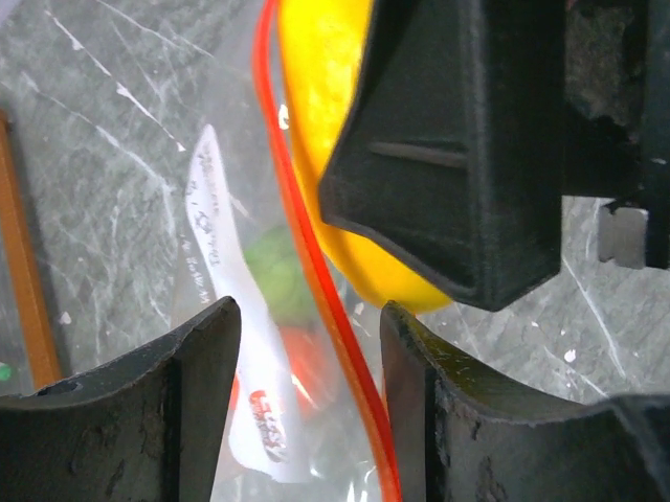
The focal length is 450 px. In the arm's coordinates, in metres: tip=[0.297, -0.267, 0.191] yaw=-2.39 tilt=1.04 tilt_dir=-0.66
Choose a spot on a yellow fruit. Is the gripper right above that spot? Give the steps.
Yellow fruit: pixel (322, 25)
Spot straight below the gripper: (384, 311)
Error right in the picture ≈ 0.012 m (as if seen from straight overhead; perspective puts the point's pixel left of the landing spot)
Error up in the picture ≈ 0.080 m
Picture right, in the arm's axes = (cos(yaw), sin(yaw)) = (cos(-2.39), sin(-2.39)) = (-0.731, -0.683)
Picture up, in the arm's axes = (-sin(yaw), cos(yaw)) = (0.683, -0.731)
Move = error right × picture right + error up × picture up = 0.012 × (-0.731, -0.683) + 0.080 × (0.683, -0.731) = (0.046, -0.067) m
Target = tip + move = (0.297, -0.267) + (0.046, -0.067) = (0.343, -0.334) m
Distance to move = √(0.046² + (-0.067)²) = 0.081 m
Lined up (within 0.02 m)? 0.081 ≥ 0.02, so no
